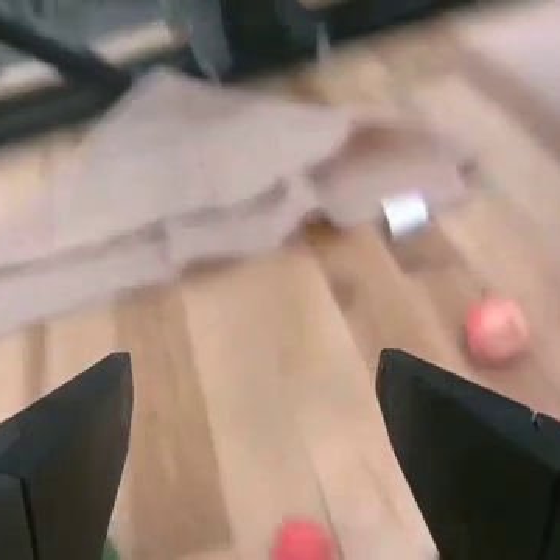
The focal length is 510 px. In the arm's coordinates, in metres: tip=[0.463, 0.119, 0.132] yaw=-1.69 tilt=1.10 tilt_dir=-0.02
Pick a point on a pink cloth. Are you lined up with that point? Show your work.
Pink cloth: pixel (212, 165)
Spot straight below the gripper: (294, 535)
Gap right in the picture ≈ -0.032 m
Gap up in the picture ≈ 0.269 m
Picture right, in the arm's axes = (cos(yaw), sin(yaw)) = (cos(-1.69), sin(-1.69)) = (-0.119, -0.993)
Picture up, in the arm's axes = (-sin(yaw), cos(yaw)) = (0.993, -0.119)
Move = gap right × picture right + gap up × picture up = -0.032 × (-0.119, -0.993) + 0.269 × (0.993, -0.119) = (0.271, 0.000) m
Target = tip + move = (0.463, 0.119) + (0.271, 0.000) = (0.734, 0.119) m
Distance to move = √(0.271² + 0.000²) = 0.271 m
Lined up (within 0.02 m)? 0.271 ≥ 0.02, so no
